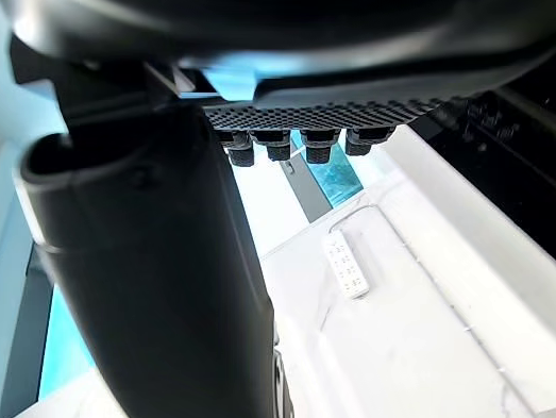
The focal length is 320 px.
Compare the depth of the spot at pixel (441, 319) and the spot at pixel (266, 372). Which is farther? Answer: the spot at pixel (441, 319)
quick q: the spot at pixel (549, 1) farther from cam than the spot at pixel (236, 372)? Answer: no
Please determine whether the spot at pixel (338, 265) is closer to the camera than the spot at pixel (340, 19). Answer: no
From where this photo was taken, how far away is the spot at pixel (383, 362)? No need to be exact. Answer: 0.73m
